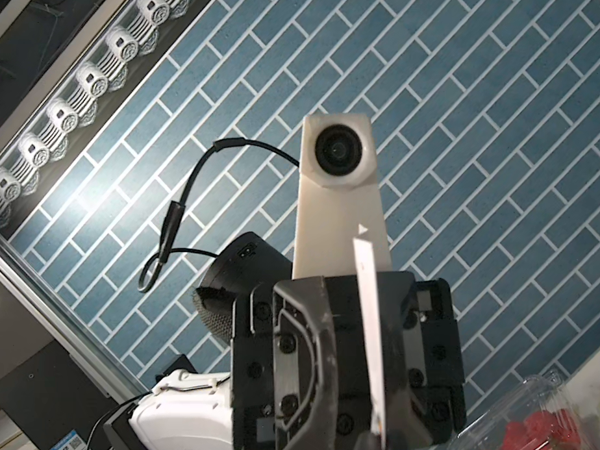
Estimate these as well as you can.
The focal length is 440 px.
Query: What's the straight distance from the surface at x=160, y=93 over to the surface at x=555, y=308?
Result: 748 millimetres.
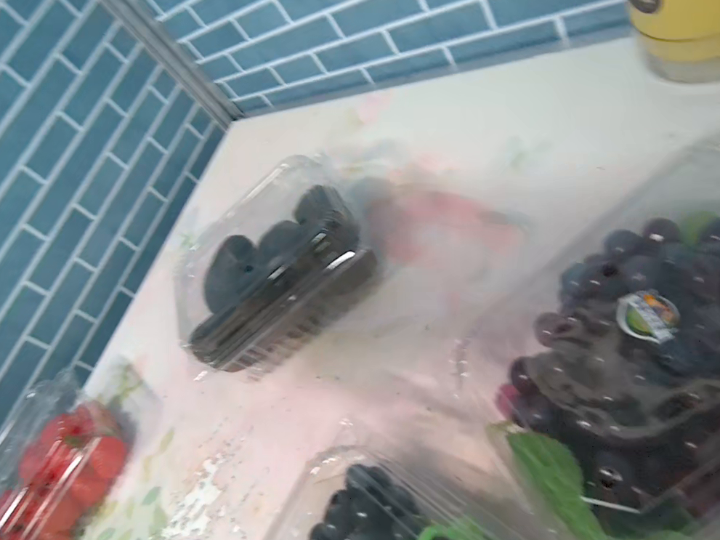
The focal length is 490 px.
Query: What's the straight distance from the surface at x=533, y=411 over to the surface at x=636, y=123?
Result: 267 millimetres.
